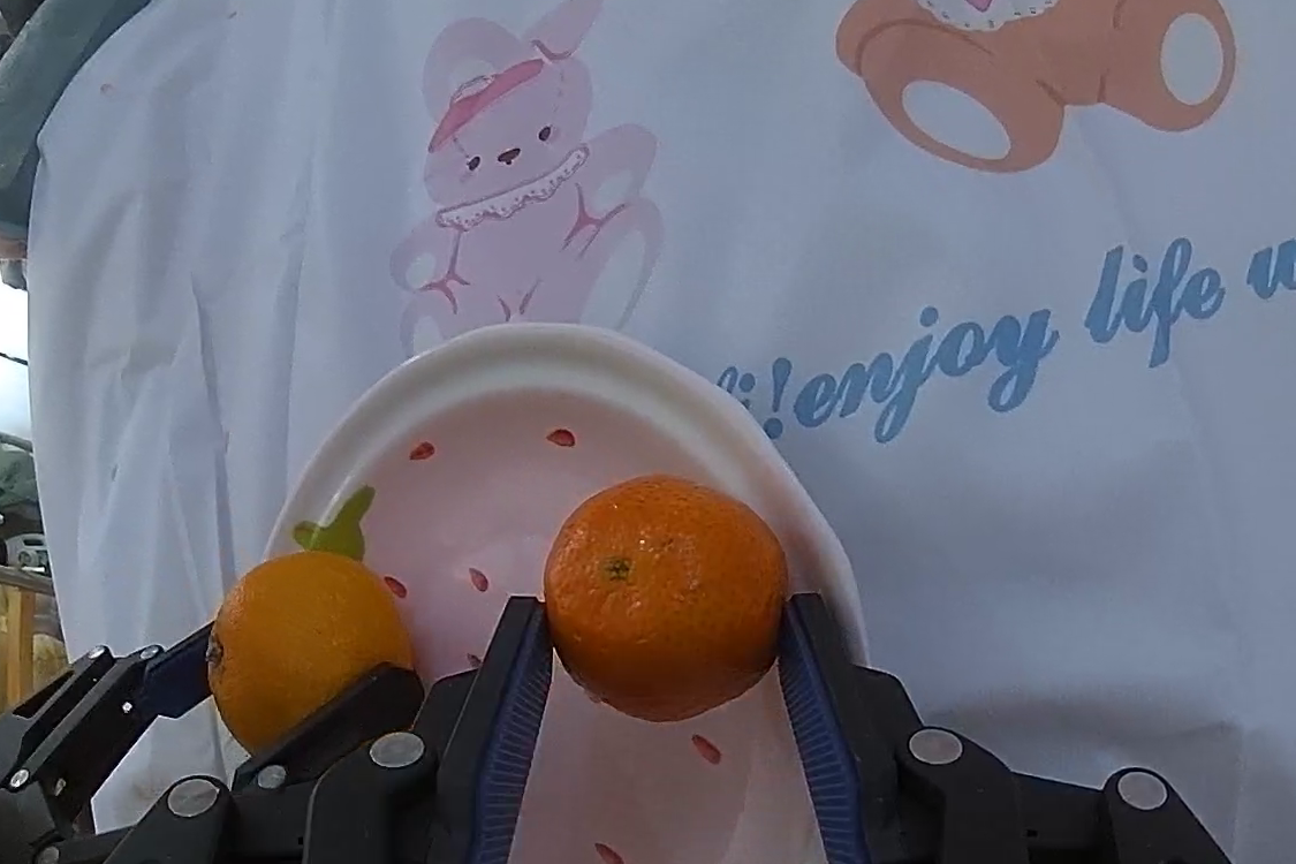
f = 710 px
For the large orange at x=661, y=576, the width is four centimetres.
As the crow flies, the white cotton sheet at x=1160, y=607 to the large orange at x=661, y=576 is nine centimetres.
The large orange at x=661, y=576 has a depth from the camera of eleven centimetres.
